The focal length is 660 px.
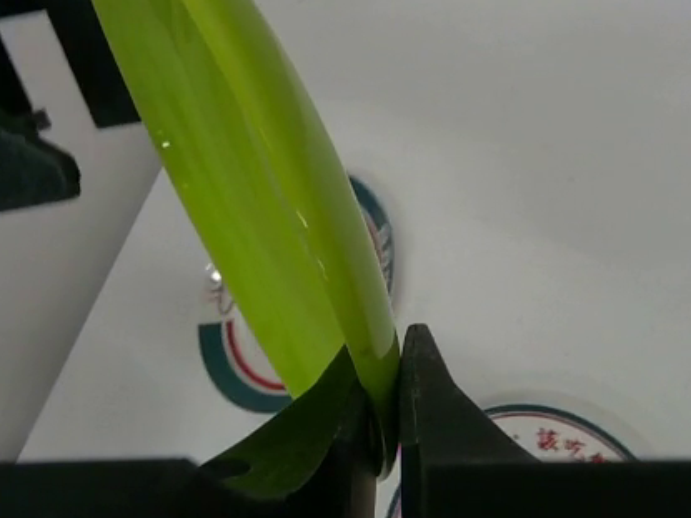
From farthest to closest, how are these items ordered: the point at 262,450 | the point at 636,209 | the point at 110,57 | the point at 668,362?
the point at 636,209
the point at 668,362
the point at 110,57
the point at 262,450

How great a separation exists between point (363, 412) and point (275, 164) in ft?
0.130

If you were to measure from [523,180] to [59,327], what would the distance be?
0.539 meters

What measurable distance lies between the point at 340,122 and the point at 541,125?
189 mm

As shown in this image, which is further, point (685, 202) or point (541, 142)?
point (541, 142)

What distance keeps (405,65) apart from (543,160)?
16.8 cm

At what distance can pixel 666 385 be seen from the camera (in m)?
0.342

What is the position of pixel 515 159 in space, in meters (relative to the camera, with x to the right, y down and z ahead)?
(0.119, -0.070, 0.450)

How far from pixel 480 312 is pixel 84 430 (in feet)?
1.369

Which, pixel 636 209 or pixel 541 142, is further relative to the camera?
pixel 541 142

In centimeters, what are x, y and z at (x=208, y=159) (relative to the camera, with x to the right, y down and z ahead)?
(-3.9, -2.9, 19.4)

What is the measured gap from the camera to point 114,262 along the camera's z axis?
0.710 meters

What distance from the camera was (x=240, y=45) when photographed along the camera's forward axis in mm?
103

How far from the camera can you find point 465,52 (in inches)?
20.14

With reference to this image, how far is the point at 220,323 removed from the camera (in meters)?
0.562

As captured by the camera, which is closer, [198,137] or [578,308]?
[198,137]

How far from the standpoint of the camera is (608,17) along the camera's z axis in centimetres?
44.3

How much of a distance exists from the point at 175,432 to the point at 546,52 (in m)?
0.423

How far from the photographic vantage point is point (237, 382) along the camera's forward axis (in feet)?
1.734

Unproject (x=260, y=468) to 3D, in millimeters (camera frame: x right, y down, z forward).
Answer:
(-9, 23, 74)

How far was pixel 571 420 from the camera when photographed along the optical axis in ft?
1.178

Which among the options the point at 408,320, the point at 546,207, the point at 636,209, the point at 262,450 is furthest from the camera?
the point at 408,320

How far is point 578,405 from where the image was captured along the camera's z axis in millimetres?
368
